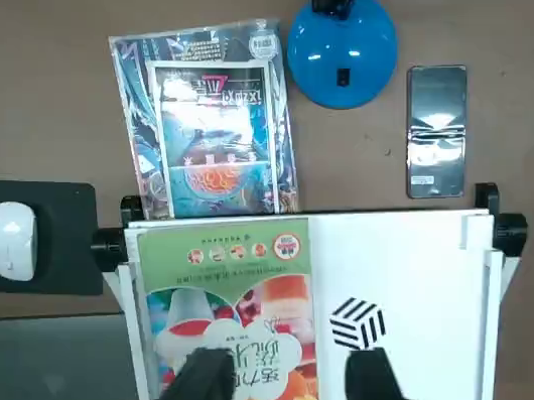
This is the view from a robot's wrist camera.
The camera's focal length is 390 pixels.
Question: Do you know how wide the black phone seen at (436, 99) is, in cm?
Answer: ~7.6cm.

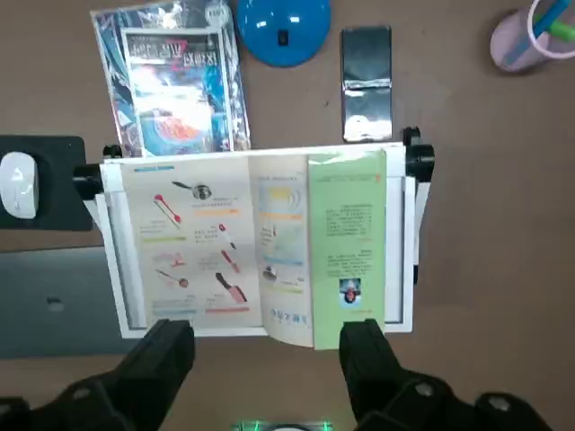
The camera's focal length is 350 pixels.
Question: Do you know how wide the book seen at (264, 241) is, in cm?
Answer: ~32.6cm.

